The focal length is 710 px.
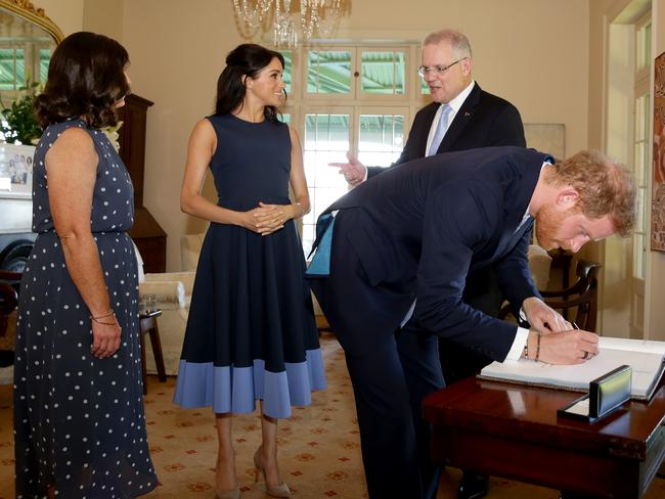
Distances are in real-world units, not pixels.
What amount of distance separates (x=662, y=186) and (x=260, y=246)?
318 cm

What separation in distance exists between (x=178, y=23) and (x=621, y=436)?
24.7ft

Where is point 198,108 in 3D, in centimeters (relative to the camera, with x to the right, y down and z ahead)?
(-147, -155, 778)

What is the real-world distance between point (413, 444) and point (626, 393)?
605 mm

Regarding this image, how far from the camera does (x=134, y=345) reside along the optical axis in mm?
2084

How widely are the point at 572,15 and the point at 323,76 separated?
2662 millimetres

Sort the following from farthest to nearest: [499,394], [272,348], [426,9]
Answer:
[426,9], [272,348], [499,394]

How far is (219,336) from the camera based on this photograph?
2.48 meters

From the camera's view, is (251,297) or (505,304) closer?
(251,297)

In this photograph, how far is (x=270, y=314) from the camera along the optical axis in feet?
8.27

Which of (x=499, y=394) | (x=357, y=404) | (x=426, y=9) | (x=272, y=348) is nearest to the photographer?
(x=499, y=394)

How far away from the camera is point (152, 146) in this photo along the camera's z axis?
787cm

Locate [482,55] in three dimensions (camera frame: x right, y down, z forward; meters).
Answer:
(1.56, -2.02, 7.35)

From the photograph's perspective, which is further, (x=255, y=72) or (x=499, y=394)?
(x=255, y=72)

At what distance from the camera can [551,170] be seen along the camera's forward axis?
1.59 m

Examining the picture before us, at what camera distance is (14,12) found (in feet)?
17.7

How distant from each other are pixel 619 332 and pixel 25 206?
528 cm

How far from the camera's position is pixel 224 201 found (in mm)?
2592

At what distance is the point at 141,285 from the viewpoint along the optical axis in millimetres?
4723

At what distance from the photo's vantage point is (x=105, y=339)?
192 centimetres

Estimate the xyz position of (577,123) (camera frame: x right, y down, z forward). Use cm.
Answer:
(252, -130, 727)

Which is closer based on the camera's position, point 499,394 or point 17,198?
point 499,394

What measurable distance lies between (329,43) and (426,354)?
20.0ft
